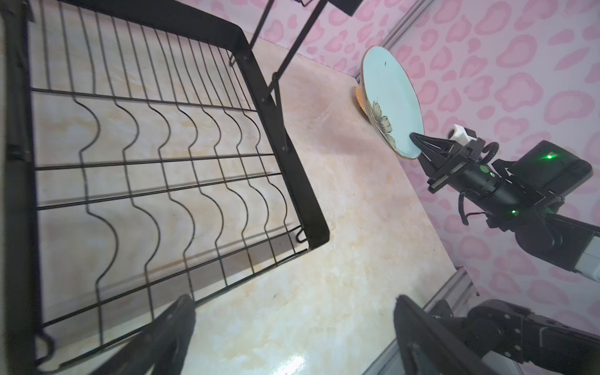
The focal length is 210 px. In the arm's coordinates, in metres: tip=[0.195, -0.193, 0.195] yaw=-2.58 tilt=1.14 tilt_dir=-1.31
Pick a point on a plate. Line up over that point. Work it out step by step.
Plate: at (388, 91)
Spot straight below the gripper: (195, 325)
Gap right in the image ≈ 0.226 m
Gap up in the image ≈ 0.343 m
Image right, in the arm's axes = (cos(yaw), sin(yaw)) = (cos(-2.58), sin(-2.58)) = (-0.846, -0.533)
Image up, in the arm's axes = (-sin(yaw), cos(yaw)) = (0.533, -0.846)
Move = gap right × image right + gap up × image up = 0.226 × (-0.846, -0.533) + 0.343 × (0.533, -0.846) = (-0.008, -0.411) m
Target = tip + move = (0.195, -0.193) + (-0.008, -0.411) = (0.187, -0.604) m
Distance to move = √((-0.008)² + (-0.411)²) = 0.411 m
Lined up before moving (within 0.02 m)? 0.411 ≥ 0.02, so no
